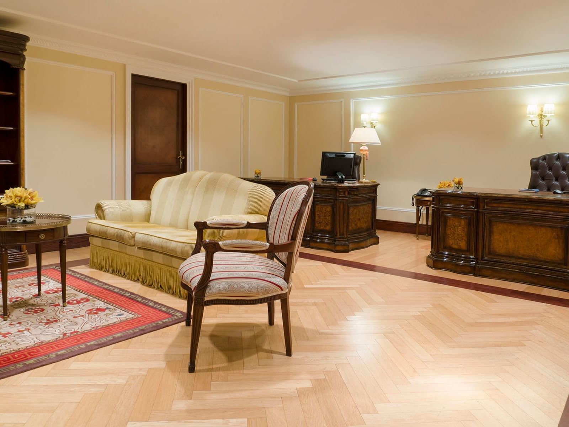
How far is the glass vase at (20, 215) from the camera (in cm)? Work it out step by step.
Edges: (6, 215), (35, 215)
Real span parallel to the image plane ~ 21.0 cm
Apparent span = 35 - 6 = 29 px
Focal length ~ 460 px
Depth = focal length * real span / apparent span = 460 * 21.0 / 29 = 333.1 cm
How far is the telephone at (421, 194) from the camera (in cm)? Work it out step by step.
Edges: (411, 200), (431, 191)
Real span parallel to the image plane ~ 34.2 cm
Apparent span = sqrt((431 - 411)**2 + (200 - 191)**2) = 22 px
Depth = focal length * real span / apparent span = 460 * 34.2 / 22 = 715.1 cm
